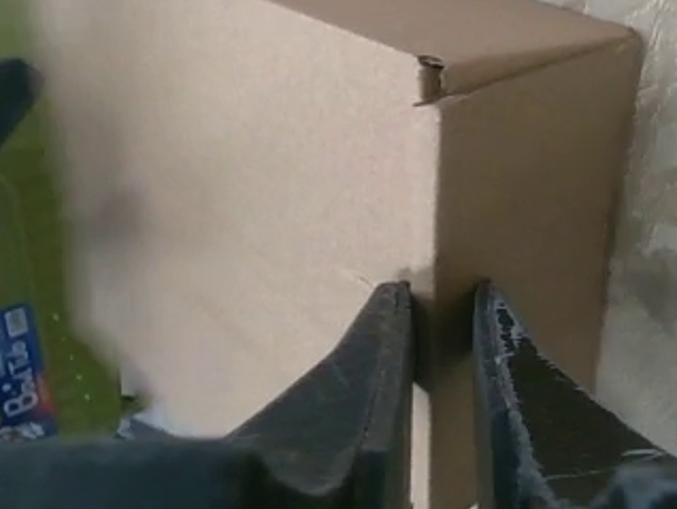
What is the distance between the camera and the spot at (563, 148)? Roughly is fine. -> 14 cm
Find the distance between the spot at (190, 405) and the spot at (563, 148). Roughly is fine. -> 14 cm
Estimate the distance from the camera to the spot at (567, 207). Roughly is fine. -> 15 cm
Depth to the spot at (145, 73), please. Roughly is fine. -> 21 cm
